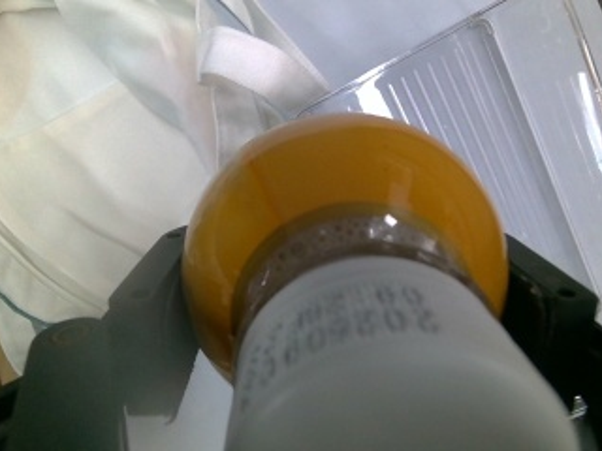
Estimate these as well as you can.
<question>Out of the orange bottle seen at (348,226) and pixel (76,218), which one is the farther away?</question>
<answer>pixel (76,218)</answer>
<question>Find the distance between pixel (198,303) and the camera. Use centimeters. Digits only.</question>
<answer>8.0</answer>
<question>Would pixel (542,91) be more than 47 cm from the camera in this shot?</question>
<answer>no</answer>
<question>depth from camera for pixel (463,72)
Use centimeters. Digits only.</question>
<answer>29.0</answer>
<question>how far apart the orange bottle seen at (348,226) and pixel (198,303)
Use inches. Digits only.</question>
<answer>1.3</answer>
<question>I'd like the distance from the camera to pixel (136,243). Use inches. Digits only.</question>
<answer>12.5</answer>
